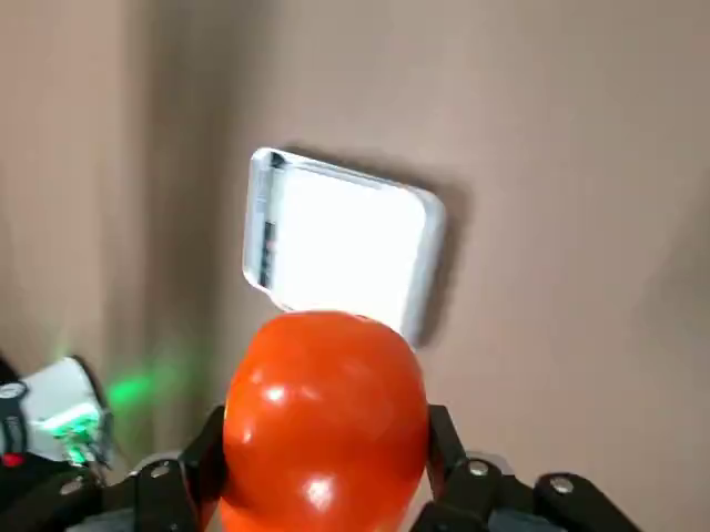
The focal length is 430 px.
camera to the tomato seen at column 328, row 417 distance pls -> 11.9 cm.
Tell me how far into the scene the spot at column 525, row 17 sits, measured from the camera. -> 27.7 cm.
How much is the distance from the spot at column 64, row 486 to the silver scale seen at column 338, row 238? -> 28.2 cm.
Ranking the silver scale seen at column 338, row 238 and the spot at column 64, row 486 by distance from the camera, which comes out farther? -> The silver scale seen at column 338, row 238.
